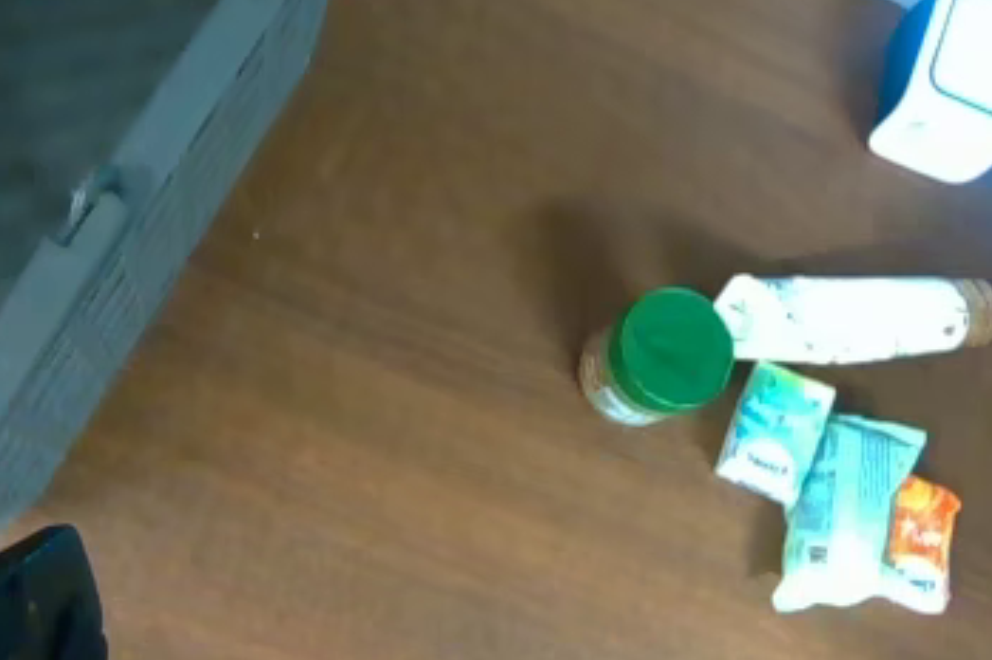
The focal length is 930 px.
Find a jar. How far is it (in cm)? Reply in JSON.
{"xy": [658, 357], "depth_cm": 50.2}
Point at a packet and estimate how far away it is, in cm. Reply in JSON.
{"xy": [868, 456], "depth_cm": 56.0}
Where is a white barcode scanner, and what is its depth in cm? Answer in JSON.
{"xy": [967, 41], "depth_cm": 64.3}
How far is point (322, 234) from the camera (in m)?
0.559
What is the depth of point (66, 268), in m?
0.247
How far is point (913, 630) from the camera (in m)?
0.577
